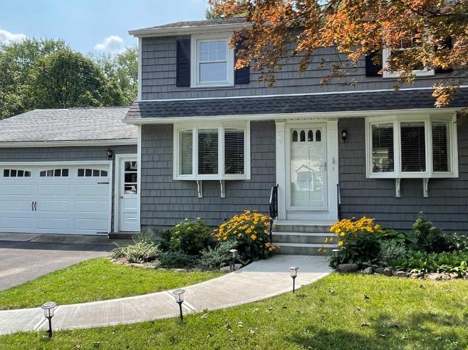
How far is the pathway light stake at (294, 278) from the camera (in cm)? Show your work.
Edges: (295, 266), (291, 292)
True size ≈ 34.9 cm
Size in pixels = √((295 - 291)² + (292 - 266)²) = 26 px
Focal length ≈ 390 px
Depth = focal length · true size / size in pixels = 390 · 34.9 / 26 = 523.5 cm
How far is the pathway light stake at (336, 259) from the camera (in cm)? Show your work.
Edges: (336, 248), (336, 271)
True size ≈ 39.8 cm
Size in pixels = 271 - 248 = 23 px
Depth = focal length · true size / size in pixels = 390 · 39.8 / 23 = 674.9 cm
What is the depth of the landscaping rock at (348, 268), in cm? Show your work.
Edges: (337, 268), (359, 268)
True size ≈ 36.3 cm
Size in pixels = 359 - 337 = 22 px
Depth = focal length · true size / size in pixels = 390 · 36.3 / 22 = 643.5 cm
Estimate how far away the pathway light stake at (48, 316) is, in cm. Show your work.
Edges: (53, 301), (48, 337)
True size ≈ 36.4 cm
Size in pixels = √((53 - 48)² + (337 - 301)²) = 36 px
Depth = focal length · true size / size in pixels = 390 · 36.4 / 36 = 394.3 cm
